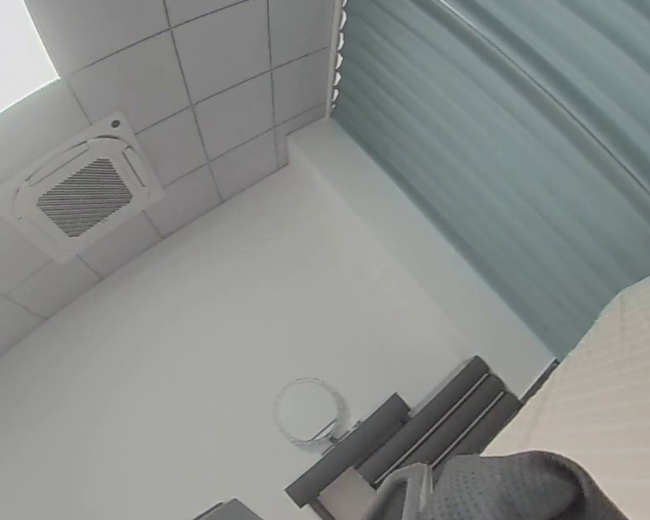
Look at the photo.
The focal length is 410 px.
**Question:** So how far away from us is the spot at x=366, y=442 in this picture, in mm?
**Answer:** 2622 millimeters.

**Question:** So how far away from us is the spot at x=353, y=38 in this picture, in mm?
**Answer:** 2716 millimeters.

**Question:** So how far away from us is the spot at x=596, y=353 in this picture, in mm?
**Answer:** 1226 millimeters.

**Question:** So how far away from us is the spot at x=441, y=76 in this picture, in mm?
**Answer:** 2211 millimeters.

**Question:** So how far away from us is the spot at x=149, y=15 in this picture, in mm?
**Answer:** 1921 millimeters.

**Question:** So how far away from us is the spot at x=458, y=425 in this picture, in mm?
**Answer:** 2630 millimeters.

